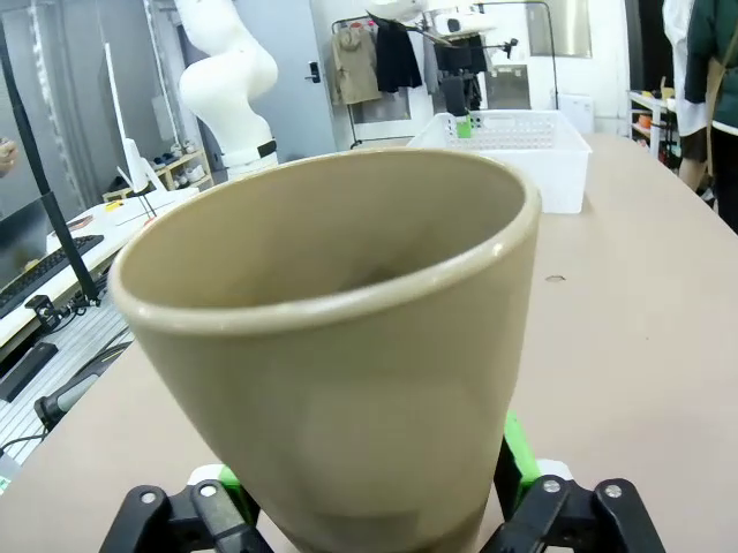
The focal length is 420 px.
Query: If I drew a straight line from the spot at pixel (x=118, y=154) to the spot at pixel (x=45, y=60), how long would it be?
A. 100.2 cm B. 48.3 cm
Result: A. 100.2 cm
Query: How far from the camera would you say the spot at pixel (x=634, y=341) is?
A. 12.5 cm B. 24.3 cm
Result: B. 24.3 cm
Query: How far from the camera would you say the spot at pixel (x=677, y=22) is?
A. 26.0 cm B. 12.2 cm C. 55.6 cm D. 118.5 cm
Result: D. 118.5 cm
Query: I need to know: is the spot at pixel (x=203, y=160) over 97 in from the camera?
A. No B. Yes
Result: B. Yes
